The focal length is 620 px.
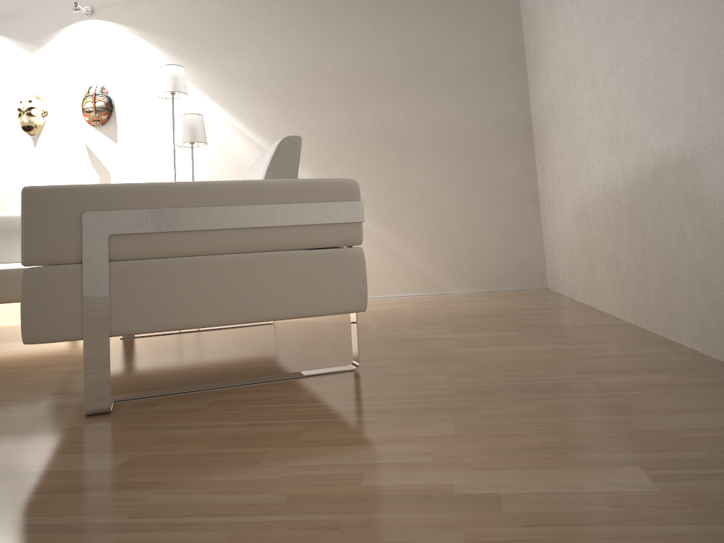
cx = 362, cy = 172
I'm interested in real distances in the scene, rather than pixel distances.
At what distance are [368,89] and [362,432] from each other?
3.53 m

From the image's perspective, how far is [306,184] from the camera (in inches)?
69.7

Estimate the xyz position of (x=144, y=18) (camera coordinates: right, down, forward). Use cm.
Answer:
(-171, -121, 487)

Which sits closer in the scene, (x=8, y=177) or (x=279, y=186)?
(x=279, y=186)

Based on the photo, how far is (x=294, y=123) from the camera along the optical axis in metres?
4.63

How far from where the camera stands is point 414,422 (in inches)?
51.1

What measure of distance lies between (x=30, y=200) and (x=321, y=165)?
308 cm

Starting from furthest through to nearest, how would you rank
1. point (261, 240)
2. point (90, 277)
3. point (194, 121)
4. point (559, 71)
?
point (194, 121) → point (559, 71) → point (261, 240) → point (90, 277)

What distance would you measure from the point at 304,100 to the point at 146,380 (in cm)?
297

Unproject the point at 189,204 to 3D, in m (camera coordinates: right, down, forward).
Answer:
(-0.46, 0.09, 1.66)

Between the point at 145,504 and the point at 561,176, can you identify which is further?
the point at 561,176

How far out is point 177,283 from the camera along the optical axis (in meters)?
1.62

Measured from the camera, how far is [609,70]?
8.19 feet

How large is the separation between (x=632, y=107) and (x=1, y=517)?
7.09 ft

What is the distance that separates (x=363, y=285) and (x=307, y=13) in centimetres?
334

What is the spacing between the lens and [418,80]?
4.56 metres

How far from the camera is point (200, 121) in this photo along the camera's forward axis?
408cm

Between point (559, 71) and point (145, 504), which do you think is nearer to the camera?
point (145, 504)

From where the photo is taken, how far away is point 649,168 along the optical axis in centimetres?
213

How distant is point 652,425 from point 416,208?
3291mm

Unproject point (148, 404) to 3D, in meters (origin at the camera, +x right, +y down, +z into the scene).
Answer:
(-0.55, 0.60, 1.61)

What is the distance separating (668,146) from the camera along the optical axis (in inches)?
76.7

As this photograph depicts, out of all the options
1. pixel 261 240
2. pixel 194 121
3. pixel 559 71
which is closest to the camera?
pixel 261 240
